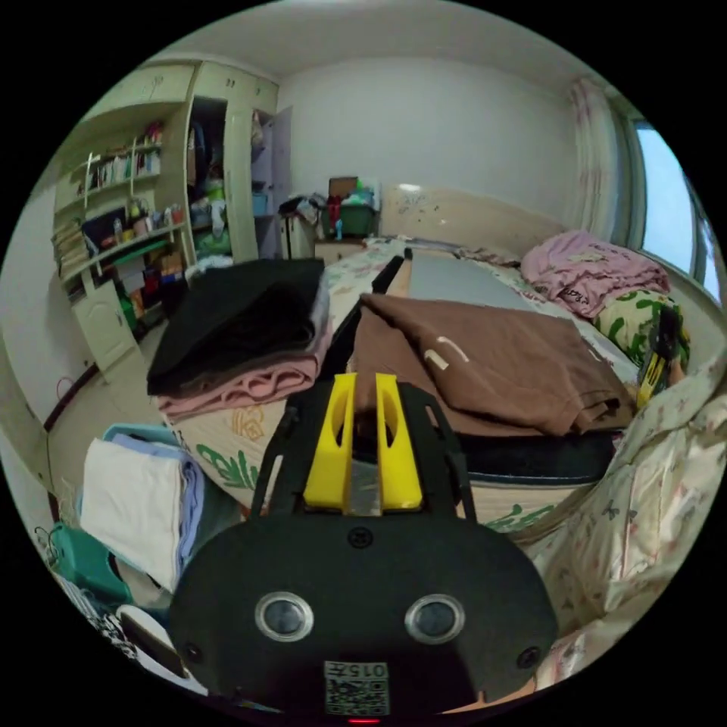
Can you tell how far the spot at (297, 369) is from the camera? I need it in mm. 238 millimetres
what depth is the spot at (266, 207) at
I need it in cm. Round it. 204 centimetres
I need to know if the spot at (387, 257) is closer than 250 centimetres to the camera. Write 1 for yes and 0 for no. 1
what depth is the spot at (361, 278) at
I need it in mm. 706 millimetres
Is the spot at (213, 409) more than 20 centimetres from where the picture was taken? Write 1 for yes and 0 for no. 1
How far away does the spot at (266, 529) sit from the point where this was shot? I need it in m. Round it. 0.05 metres
